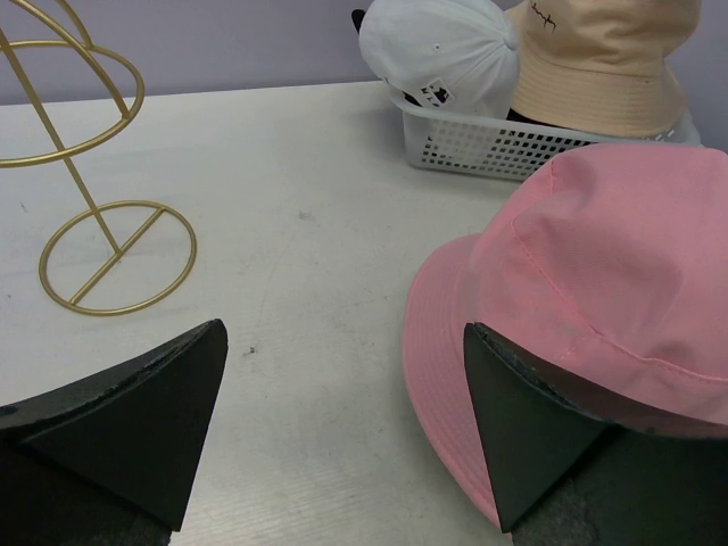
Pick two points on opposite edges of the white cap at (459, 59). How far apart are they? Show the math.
Physical size ≈ 15.4 cm
Opposite edges: (364, 59), (516, 59)
Apparent size = 516 − 364 = 152 px
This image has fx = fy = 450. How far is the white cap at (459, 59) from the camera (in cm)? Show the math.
Depth = focal length × physical size / apparent size = 450 × 15.4 / 152 = 45.6 cm
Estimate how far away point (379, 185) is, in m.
0.545
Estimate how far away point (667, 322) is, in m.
0.176
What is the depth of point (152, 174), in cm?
51.7
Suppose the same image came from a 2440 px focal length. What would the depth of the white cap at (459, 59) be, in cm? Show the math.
Depth = focal length × physical size / apparent size = 2440 × 15.4 / 152 = 247.2 cm
